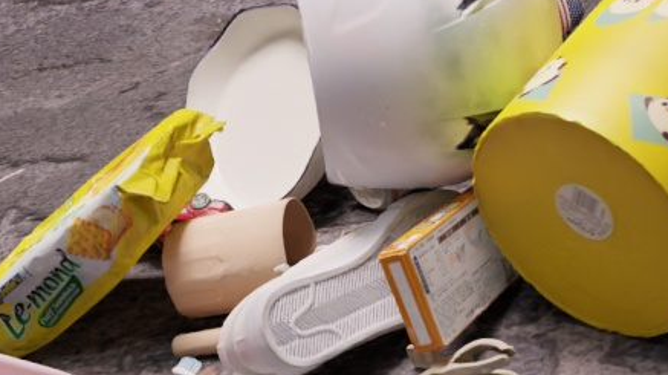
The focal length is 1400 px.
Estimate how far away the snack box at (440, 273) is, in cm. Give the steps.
Endpoints: (418, 222), (470, 325)
True size ≈ 8.3 cm
Size in the image = √((470 - 418)² + (325 - 222)²) = 115 px
Distance from the camera = focal length · true size / size in the image = 1400 · 8.3 / 115 = 101.0 cm
